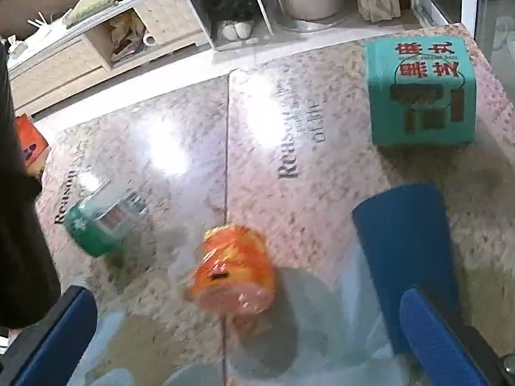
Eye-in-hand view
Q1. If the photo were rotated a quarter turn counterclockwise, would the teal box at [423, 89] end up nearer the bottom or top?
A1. Top.

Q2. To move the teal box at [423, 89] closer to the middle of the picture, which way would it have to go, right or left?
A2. Left.

